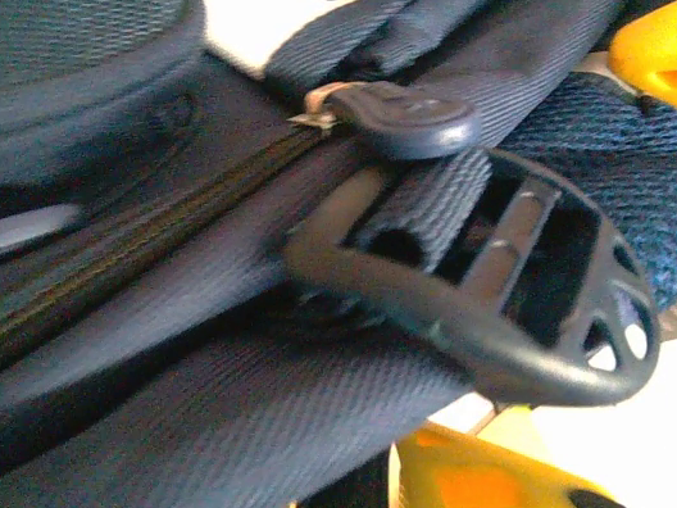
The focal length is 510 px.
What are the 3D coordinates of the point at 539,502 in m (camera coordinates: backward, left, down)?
(-0.062, -0.025, 0.031)

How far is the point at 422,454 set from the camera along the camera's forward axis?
0.242 ft

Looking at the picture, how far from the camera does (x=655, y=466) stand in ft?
1.072

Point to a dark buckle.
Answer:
(504, 287)

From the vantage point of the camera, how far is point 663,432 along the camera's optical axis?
34.7 cm

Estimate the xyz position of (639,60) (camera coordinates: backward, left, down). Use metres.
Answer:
(-0.115, -0.069, -0.044)

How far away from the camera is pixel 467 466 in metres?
0.072

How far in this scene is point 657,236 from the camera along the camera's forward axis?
9.3cm

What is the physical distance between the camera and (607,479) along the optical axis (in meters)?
0.298

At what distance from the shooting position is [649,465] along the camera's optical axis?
0.324m

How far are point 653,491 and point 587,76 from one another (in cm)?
30.3

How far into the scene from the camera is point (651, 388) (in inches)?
14.29
